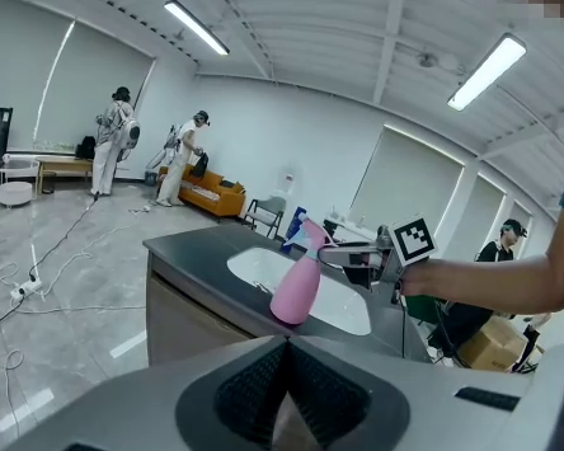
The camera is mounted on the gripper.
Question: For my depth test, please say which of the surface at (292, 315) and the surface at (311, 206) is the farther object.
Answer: surface at (311, 206)

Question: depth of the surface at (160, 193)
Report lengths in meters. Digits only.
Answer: 3.08

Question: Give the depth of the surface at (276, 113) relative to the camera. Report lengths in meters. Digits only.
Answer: 3.40

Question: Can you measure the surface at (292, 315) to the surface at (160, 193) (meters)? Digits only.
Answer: 3.56

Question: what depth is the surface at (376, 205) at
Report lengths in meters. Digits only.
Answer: 3.11

